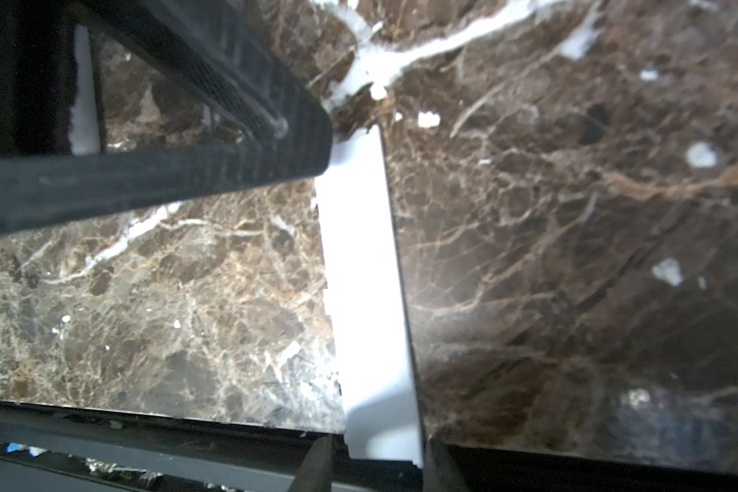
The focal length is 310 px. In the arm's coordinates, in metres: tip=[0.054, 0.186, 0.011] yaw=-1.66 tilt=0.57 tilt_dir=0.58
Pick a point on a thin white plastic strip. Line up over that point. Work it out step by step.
Thin white plastic strip: pixel (361, 296)
Going straight down, the gripper lands at: (385, 433)
Offset right in the picture ≈ -0.010 m
Offset up in the picture ≈ 0.040 m
Picture right, in the arm's axes = (cos(yaw), sin(yaw)) = (cos(-1.66), sin(-1.66)) = (-0.089, -0.996)
Picture up, in the arm's axes = (-sin(yaw), cos(yaw)) = (0.996, -0.089)
Move = offset right × picture right + offset up × picture up = -0.010 × (-0.089, -0.996) + 0.040 × (0.996, -0.089) = (0.041, 0.006) m
Goal = tip + move = (0.054, 0.186) + (0.041, 0.006) = (0.095, 0.192) m
Length of the move = √(0.041² + 0.006²) = 0.041 m
Lined up before moving (within 0.02 m)? 0.041 ≥ 0.02, so no
